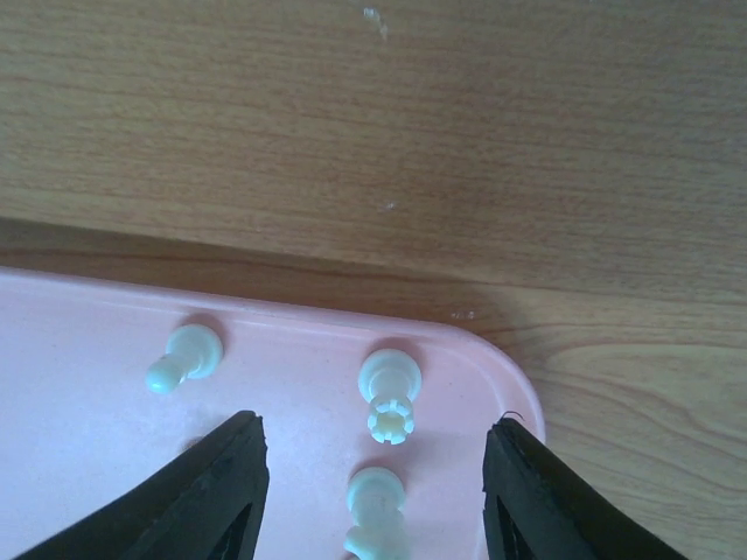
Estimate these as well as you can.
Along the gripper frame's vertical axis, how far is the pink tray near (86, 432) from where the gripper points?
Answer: down by 1.2 inches
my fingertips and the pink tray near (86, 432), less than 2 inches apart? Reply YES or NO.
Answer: NO
